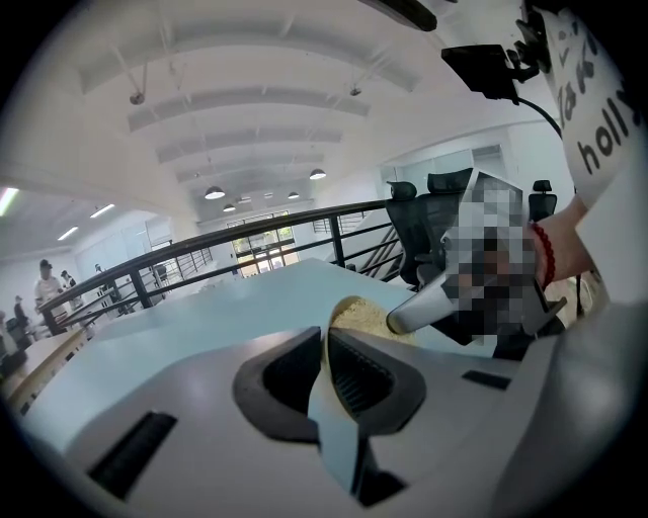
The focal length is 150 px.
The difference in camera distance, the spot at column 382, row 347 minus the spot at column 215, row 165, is -3.34 metres.
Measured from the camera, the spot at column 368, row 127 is 3.38 metres away.
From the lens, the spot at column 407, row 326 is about 0.12 metres away.
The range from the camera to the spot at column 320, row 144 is 4.13 metres.
